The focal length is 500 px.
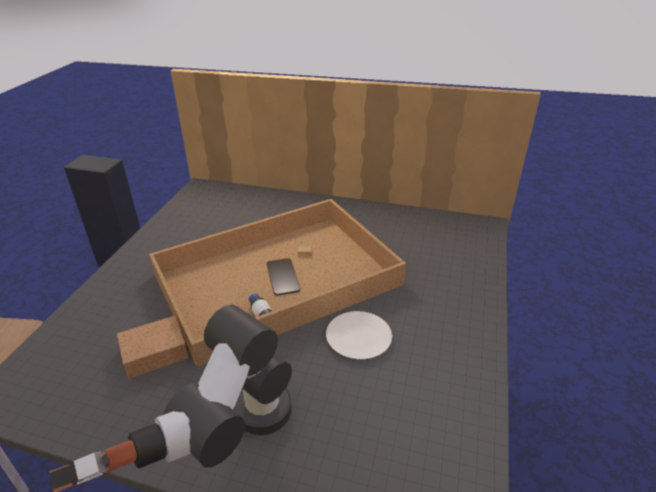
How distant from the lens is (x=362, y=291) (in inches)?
52.58

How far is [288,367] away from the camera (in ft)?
3.22

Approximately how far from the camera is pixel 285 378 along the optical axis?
3.245ft

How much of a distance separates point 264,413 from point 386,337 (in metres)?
0.36

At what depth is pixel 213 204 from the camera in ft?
5.82

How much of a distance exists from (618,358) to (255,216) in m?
1.73

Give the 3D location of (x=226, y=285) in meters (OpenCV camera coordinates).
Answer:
(-0.286, 0.112, 1.405)

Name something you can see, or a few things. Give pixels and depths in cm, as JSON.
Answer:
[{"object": "phone", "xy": [283, 276], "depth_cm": 142.3}, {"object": "plate", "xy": [358, 335], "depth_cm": 124.8}, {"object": "bottle", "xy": [259, 305], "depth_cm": 127.7}, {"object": "box", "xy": [151, 347], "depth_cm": 115.0}]

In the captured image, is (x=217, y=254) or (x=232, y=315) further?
(x=217, y=254)

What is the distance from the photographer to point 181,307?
1329 millimetres

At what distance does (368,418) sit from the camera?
105.9 centimetres

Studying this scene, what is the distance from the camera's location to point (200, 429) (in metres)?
0.77

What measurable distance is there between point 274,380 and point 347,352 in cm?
27.2

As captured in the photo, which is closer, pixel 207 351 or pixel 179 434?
pixel 179 434

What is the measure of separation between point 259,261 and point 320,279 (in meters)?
0.20

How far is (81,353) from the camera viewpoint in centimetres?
119.9

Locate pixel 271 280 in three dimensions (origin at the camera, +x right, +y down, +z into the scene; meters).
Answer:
(-0.159, 0.098, 1.409)

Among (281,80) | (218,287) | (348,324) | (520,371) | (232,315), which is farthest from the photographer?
(520,371)
